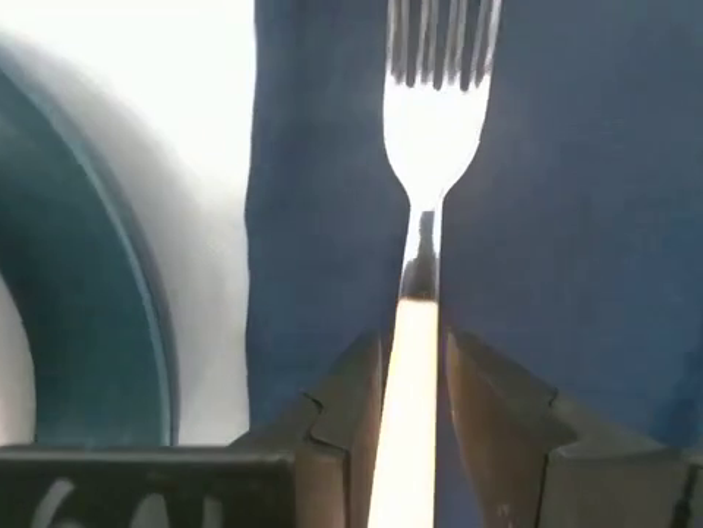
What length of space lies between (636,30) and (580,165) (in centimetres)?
3.2

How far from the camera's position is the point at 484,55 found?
0.110 metres

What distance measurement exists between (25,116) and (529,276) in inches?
5.43

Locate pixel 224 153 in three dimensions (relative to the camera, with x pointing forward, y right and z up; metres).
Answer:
(0.131, -0.035, 0.030)

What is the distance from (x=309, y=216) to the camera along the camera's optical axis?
0.410 feet

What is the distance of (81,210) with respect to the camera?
0.131 meters

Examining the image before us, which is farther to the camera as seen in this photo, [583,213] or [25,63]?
[25,63]

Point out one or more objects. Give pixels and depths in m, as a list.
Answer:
- navy cloth [601,220]: 0.112 m

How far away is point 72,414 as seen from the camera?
0.462ft

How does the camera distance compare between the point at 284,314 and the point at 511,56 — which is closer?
the point at 511,56

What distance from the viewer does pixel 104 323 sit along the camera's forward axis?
0.136 metres

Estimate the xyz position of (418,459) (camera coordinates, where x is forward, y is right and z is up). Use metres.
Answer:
(0.123, 0.017, -0.051)

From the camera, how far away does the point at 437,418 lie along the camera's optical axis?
125 mm

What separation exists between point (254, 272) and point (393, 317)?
0.040 metres

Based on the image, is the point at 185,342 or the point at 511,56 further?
the point at 185,342

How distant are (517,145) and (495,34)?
26 millimetres

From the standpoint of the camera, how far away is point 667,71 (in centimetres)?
10.4

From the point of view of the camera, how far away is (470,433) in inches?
3.41
